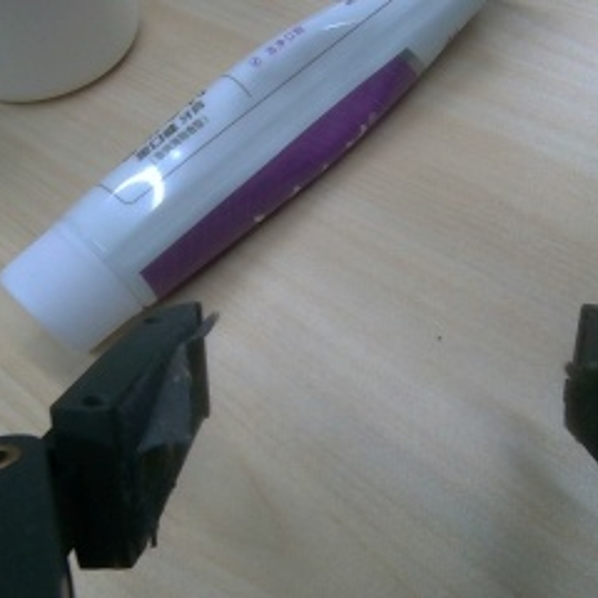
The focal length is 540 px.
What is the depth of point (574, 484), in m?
0.12
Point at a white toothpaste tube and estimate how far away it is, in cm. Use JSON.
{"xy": [290, 108], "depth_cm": 14.8}
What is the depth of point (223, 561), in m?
0.12
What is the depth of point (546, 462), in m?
0.12
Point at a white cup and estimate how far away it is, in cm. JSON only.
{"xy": [26, 48], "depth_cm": 17.6}
